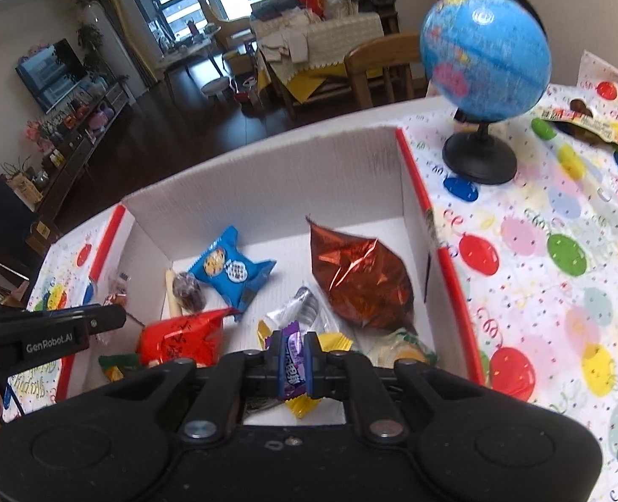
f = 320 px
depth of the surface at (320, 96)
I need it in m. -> Roughly 1.766 m
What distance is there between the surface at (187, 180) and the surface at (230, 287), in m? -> Roughly 0.107 m
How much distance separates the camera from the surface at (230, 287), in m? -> Roughly 0.277 m
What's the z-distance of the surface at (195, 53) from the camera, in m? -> Roughly 2.538 m
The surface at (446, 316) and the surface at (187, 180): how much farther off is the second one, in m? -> Roughly 0.107 m
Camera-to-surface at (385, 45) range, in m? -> Roughly 0.591 m
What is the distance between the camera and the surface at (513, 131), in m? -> Roughly 0.335 m
